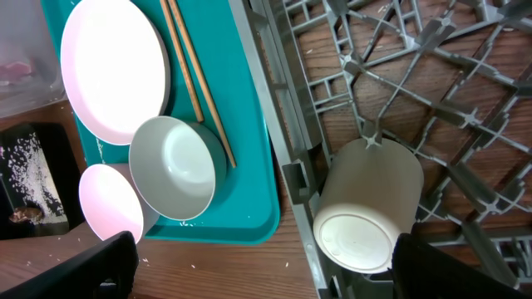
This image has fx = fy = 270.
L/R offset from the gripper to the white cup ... 5.9 cm right
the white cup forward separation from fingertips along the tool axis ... 5.5 cm
